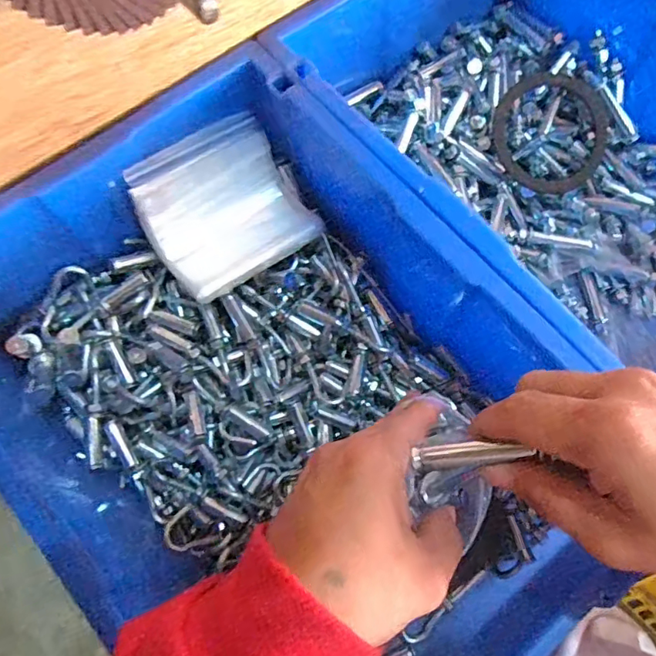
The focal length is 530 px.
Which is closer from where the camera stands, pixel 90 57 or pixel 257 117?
pixel 90 57

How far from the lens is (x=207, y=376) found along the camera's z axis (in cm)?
41.0

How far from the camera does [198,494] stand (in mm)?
391

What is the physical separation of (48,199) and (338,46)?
259mm

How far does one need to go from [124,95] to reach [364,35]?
8.39 inches

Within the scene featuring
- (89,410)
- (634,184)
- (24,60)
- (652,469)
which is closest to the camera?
(652,469)

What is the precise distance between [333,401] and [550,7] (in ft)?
1.413

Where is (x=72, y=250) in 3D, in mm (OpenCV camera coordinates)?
(-185, -54, 418)

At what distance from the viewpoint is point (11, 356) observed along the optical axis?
1.271 feet

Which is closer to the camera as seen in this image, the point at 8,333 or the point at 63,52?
the point at 63,52

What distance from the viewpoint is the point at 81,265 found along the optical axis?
1.387 ft

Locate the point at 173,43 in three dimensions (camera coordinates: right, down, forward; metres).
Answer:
(-0.096, -0.180, 0.367)

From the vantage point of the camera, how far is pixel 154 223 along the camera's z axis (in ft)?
1.333

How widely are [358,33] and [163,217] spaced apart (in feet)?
0.763

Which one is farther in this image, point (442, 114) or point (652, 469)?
point (442, 114)

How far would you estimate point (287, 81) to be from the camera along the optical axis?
0.385 metres

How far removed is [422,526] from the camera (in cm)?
24.4

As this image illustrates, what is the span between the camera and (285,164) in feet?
1.452

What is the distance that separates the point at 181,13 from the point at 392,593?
0.356m

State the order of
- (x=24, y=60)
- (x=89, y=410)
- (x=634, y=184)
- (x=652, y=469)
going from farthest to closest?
(x=634, y=184), (x=89, y=410), (x=24, y=60), (x=652, y=469)

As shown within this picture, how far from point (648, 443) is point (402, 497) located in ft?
0.338

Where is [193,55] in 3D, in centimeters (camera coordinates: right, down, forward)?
(-8.7, -17.9, 38.0)

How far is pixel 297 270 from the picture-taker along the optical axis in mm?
447
